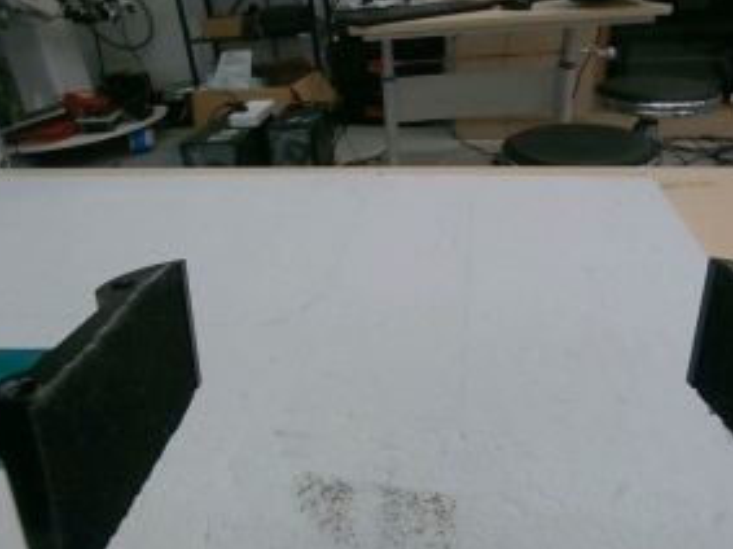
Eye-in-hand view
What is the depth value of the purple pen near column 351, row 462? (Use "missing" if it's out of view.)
missing
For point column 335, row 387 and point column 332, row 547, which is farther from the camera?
Point column 335, row 387.
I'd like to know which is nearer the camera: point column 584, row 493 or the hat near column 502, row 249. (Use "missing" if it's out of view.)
missing
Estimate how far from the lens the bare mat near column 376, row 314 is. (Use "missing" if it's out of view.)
About 26.5 cm.
